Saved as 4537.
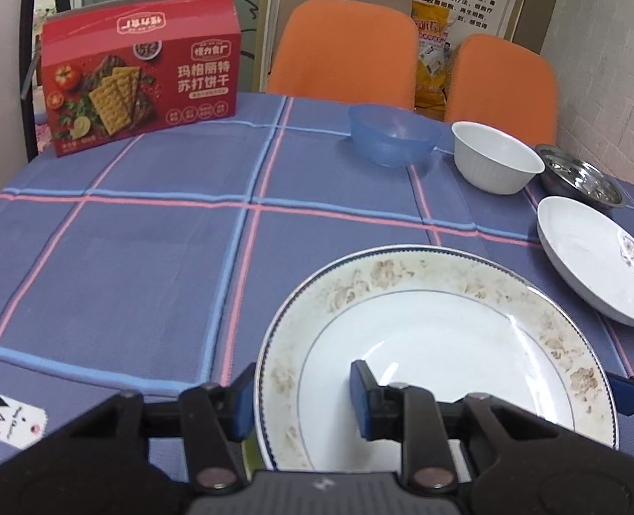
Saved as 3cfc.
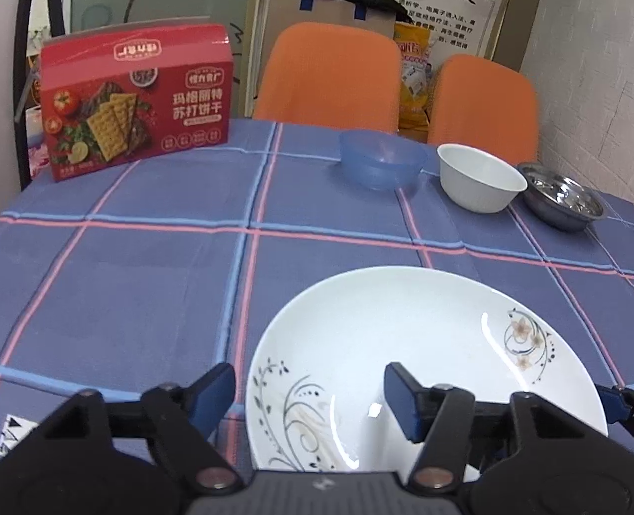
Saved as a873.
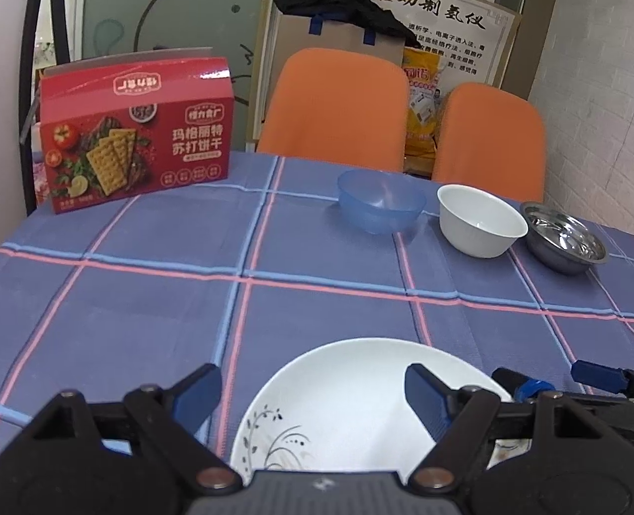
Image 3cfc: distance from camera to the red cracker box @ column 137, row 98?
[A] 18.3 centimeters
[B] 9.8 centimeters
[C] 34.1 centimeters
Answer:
[C] 34.1 centimeters
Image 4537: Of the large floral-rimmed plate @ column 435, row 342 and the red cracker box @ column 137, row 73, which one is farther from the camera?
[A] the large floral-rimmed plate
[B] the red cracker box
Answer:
[B] the red cracker box
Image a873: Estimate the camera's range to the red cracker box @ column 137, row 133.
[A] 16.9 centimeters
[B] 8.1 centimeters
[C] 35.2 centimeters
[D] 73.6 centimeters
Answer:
[C] 35.2 centimeters
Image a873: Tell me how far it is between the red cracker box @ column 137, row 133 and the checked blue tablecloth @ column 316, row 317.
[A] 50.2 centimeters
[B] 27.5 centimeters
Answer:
[B] 27.5 centimeters
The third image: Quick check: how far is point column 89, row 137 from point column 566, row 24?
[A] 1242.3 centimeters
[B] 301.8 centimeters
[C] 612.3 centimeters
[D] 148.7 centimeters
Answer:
[D] 148.7 centimeters
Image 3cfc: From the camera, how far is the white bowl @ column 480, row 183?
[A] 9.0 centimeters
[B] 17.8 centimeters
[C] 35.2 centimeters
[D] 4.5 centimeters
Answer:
[C] 35.2 centimeters
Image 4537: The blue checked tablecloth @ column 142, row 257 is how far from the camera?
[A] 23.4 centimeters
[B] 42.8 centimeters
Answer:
[A] 23.4 centimeters
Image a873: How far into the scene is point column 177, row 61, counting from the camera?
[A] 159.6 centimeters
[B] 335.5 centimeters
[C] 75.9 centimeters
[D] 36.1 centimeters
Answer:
[D] 36.1 centimeters
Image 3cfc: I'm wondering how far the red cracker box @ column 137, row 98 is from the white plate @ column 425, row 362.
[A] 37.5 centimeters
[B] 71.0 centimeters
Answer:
[A] 37.5 centimeters
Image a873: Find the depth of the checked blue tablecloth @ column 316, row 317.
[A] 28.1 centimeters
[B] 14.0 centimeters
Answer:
[A] 28.1 centimeters
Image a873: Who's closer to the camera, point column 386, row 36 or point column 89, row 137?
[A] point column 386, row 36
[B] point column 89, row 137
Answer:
[B] point column 89, row 137
